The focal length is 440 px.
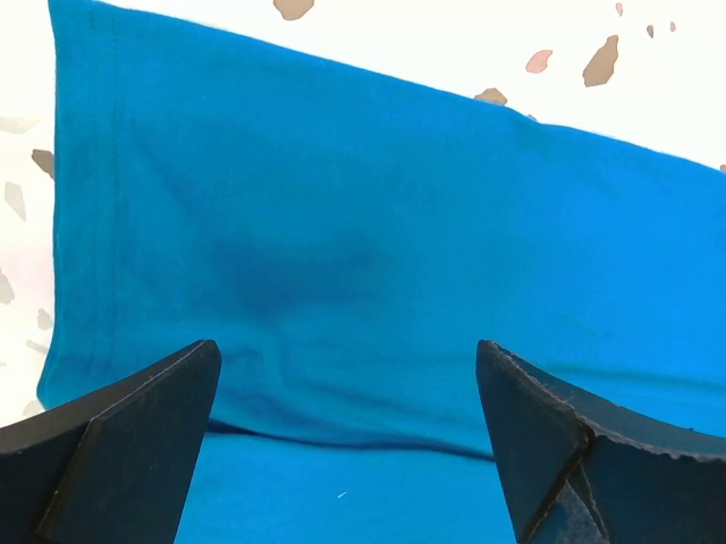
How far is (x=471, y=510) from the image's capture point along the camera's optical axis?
0.257m

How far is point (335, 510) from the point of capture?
0.238 metres

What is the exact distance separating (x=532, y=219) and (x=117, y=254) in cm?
18.8

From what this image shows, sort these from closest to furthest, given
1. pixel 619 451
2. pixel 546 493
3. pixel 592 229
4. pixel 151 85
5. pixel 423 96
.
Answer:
1. pixel 619 451
2. pixel 546 493
3. pixel 151 85
4. pixel 423 96
5. pixel 592 229

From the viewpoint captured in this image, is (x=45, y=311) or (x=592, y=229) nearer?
(x=45, y=311)

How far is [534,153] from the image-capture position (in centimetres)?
20.7

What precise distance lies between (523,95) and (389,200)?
0.077 meters

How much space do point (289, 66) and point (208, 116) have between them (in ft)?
0.126

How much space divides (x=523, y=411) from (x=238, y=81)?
157mm

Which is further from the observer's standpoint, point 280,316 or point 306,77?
point 280,316

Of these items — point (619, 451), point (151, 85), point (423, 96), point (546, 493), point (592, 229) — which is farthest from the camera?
point (592, 229)

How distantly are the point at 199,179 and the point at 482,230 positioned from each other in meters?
0.129

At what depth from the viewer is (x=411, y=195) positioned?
7.91 inches

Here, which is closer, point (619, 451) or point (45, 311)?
point (619, 451)

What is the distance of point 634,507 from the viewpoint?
0.062m

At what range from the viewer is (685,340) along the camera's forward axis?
0.255m

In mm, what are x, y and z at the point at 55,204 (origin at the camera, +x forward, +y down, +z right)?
(173, -28, -125)

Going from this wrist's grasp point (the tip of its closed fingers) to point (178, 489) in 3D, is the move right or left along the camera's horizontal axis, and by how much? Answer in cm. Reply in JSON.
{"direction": "left", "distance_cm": 4.2}

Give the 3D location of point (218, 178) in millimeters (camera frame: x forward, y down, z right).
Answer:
(183, -40, -63)

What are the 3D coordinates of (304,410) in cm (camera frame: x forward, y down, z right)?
(21.8, 6.7, -3.3)

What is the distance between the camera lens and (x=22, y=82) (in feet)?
0.526

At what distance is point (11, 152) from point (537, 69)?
0.218 metres

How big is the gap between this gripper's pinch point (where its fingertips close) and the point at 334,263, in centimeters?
6.2

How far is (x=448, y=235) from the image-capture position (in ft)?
0.687

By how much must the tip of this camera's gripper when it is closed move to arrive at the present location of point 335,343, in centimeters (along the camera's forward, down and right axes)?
(6.4, 0.8, -0.9)

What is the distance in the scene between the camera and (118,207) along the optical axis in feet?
0.584

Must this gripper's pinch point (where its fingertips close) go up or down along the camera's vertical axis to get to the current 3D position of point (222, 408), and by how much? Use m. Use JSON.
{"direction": "down", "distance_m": 0.039}
